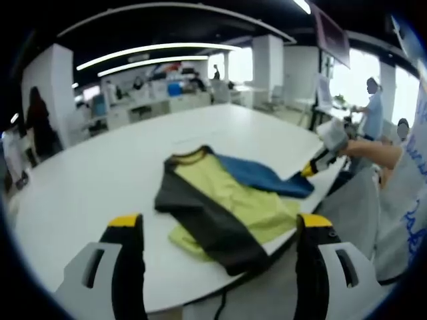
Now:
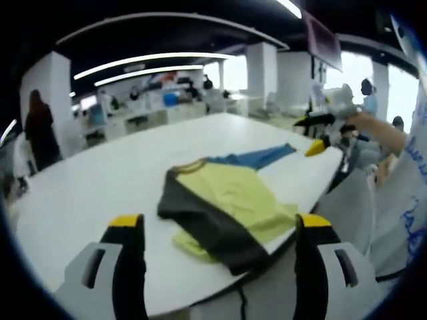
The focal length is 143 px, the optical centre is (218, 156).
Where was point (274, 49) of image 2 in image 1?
[281, 42]
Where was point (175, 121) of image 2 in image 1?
[179, 110]
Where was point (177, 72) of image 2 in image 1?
[182, 62]
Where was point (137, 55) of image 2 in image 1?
[141, 45]
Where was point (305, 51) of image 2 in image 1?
[313, 45]
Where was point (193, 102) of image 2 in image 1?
[197, 92]
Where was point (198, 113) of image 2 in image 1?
[202, 103]
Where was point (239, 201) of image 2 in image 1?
[239, 197]
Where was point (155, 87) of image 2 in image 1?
[159, 77]
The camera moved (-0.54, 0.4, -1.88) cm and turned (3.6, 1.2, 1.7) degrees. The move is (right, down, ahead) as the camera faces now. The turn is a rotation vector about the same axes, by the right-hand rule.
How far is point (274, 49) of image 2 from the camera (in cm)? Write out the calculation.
Match in image 1: (281, 42)
Lens distortion: too large to triangulate
Depth: about 352.5 cm
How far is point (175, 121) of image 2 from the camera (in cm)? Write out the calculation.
Match in image 1: (179, 110)
Lens distortion: small
Without the rotation = (179, 110) rotated by (-3.6, -1.2, -1.7) degrees = (175, 121)
Shift in x = 175 - 175 = 0 px, too small to triangulate
Depth: about 245.8 cm
